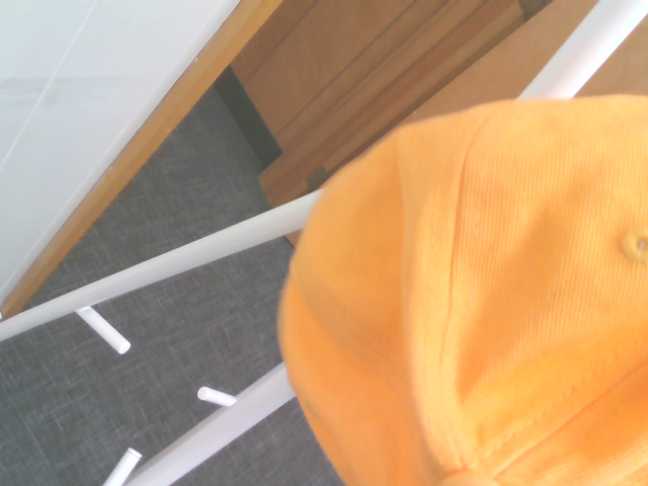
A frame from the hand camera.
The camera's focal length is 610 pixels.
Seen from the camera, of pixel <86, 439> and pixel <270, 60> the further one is pixel <270, 60>.
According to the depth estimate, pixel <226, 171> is 2.02 metres from the camera.
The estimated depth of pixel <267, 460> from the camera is 1.69 metres.
